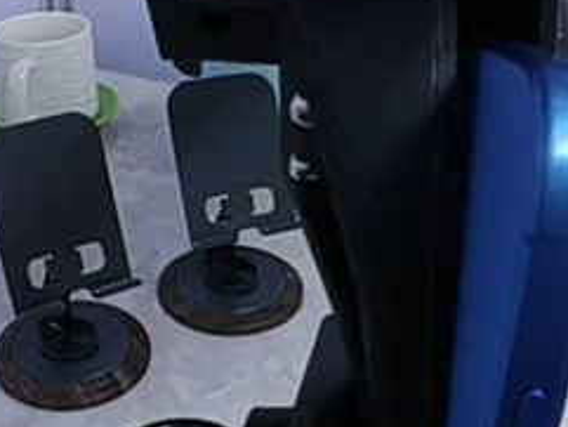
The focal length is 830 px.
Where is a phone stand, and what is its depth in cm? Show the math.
Pixel: (227, 286)
Opposite edges: (229, 76), (229, 333)
Size in the image = 333 - 76 = 257 px
Actual size ~ 15.4 cm
Depth = focal length * actual size / size in the image = 830 * 15.4 / 257 = 49.7 cm
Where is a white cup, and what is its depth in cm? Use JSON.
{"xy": [43, 50], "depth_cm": 63.8}
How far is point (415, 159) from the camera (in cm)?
9.4
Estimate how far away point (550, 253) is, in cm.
7.3
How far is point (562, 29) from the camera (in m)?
0.095
